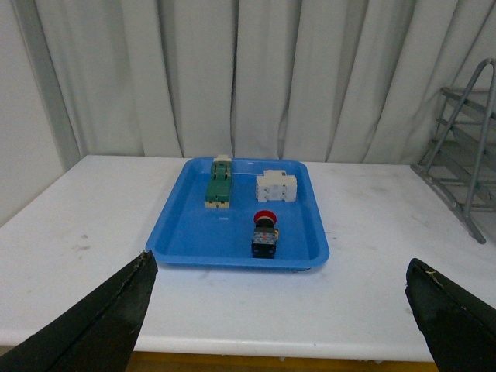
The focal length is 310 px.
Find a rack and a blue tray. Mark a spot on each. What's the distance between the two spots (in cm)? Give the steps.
Rack: pixel (459, 141), depth ~ 59.1 cm
Blue tray: pixel (191, 234), depth ~ 51.6 cm
Offset across the image ~ 52.8 cm
Depth offset = 59.1 - 51.6 = 7.5 cm
Distance = sqrt(offset across the image**2 + depth offset**2) = sqrt(52.8**2 + 7.5**2) = 53.3 cm
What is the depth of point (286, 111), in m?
0.688
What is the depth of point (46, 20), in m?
0.596
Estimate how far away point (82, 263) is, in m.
0.459
